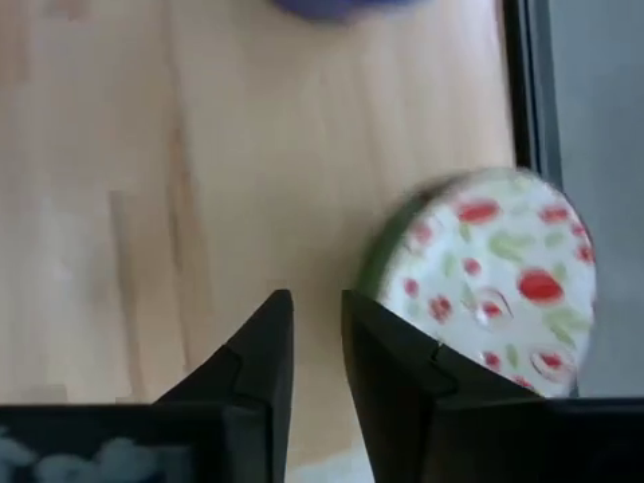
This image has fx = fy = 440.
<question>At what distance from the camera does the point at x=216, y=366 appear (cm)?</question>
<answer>~6.7 cm</answer>
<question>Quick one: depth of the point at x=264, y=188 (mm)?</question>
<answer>~213 mm</answer>
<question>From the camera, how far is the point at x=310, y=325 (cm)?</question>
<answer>~22.3 cm</answer>
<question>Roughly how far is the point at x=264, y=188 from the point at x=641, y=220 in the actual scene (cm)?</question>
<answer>~215.2 cm</answer>
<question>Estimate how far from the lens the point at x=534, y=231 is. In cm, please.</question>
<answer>~19.8 cm</answer>
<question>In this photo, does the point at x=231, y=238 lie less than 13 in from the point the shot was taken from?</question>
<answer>yes</answer>
